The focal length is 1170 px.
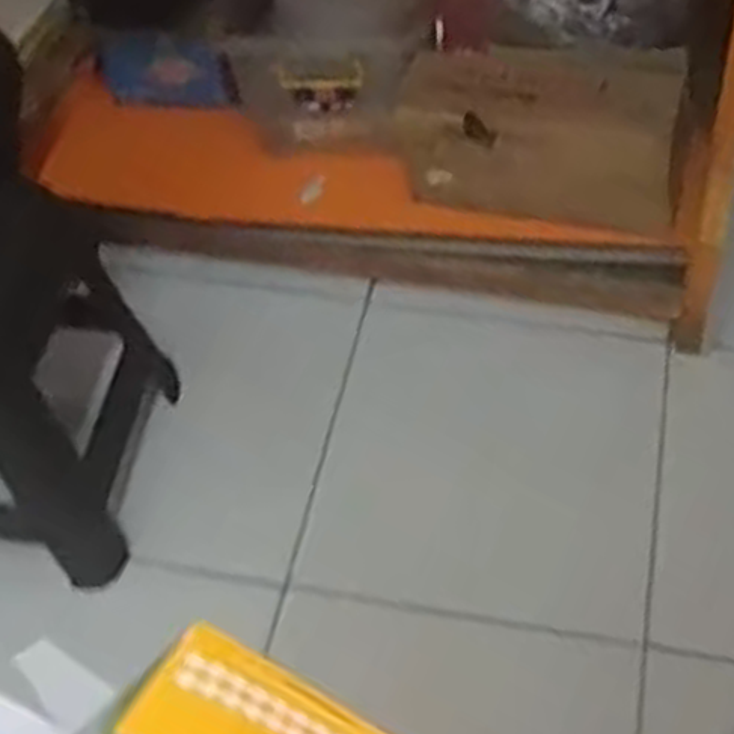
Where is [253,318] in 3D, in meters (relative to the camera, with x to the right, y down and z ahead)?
(-0.182, -0.081, 1.921)

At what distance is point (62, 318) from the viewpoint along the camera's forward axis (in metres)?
1.681

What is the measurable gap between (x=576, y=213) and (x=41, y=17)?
0.936m

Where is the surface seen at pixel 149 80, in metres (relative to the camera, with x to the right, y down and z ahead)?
(-0.363, -0.479, 1.942)

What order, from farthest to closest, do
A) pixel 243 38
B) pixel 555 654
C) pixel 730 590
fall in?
pixel 243 38 → pixel 555 654 → pixel 730 590

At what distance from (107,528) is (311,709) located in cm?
147.4

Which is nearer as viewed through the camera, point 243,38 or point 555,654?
point 555,654

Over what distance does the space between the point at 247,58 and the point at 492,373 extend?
650 millimetres

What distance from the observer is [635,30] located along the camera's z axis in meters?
1.567

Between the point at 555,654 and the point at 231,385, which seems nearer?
the point at 555,654

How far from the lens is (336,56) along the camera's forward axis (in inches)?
71.64

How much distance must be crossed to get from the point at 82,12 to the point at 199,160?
0.306 meters

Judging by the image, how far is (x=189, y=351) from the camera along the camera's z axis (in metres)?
1.921

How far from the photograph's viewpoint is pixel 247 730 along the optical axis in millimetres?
370

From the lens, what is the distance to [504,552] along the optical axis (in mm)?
1832

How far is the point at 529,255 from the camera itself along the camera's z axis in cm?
182.0

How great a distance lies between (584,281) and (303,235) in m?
0.460

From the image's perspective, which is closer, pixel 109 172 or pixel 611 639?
pixel 611 639

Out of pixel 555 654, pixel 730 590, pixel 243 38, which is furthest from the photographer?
pixel 243 38

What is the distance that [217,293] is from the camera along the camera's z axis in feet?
6.264

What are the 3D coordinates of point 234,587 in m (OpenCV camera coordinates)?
(-0.202, 0.335, 1.894)

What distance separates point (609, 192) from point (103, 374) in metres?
0.788

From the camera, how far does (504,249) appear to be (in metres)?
1.831
